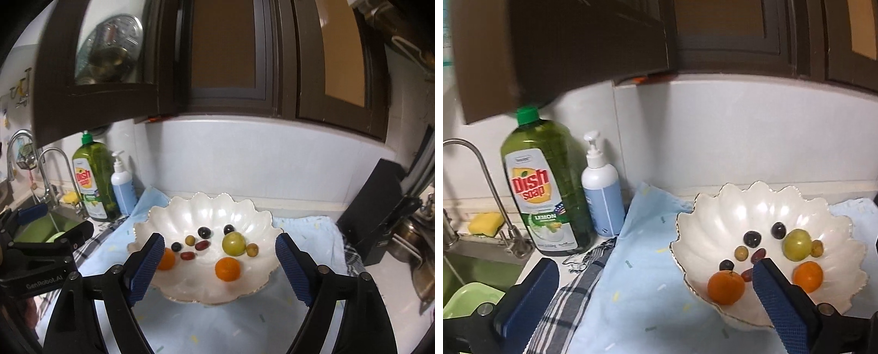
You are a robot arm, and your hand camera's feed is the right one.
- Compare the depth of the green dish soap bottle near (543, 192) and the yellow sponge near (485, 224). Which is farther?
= yellow sponge
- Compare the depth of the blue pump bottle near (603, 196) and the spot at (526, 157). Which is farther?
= blue pump bottle near (603, 196)
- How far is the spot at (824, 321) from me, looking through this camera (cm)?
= 5.4
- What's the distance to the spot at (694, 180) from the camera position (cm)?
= 42.4
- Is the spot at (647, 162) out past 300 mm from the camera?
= yes
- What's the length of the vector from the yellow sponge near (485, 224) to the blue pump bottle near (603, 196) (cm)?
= 34.1
